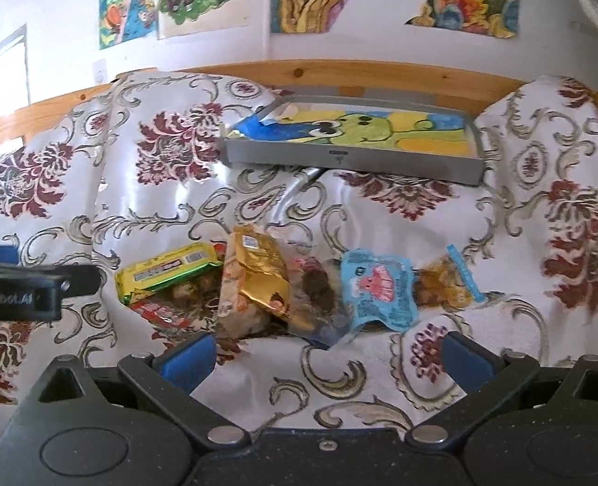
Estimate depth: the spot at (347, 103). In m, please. 0.635 metres
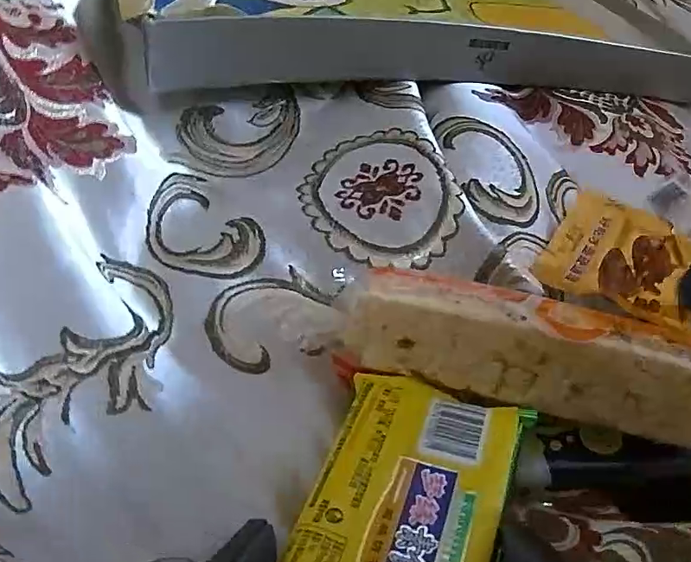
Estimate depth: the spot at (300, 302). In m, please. 0.229 metres
